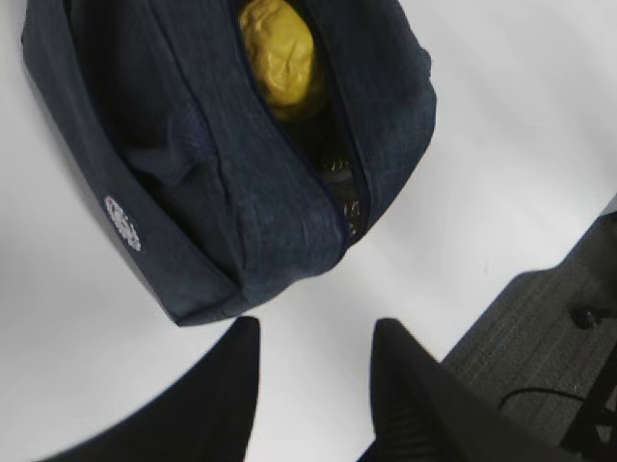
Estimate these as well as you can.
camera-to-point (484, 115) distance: 19.2 inches
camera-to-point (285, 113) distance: 10.4 inches
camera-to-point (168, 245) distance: 8.9 inches
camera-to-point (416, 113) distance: 8.6 inches
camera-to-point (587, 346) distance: 55.3 inches
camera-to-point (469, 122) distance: 18.8 inches
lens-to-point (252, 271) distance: 7.0 inches
